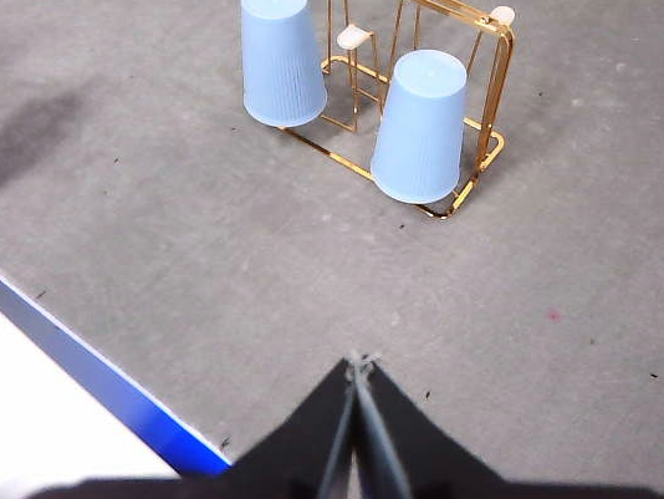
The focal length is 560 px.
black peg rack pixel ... Not in view.
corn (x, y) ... Not in view.
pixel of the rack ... (496, 83)
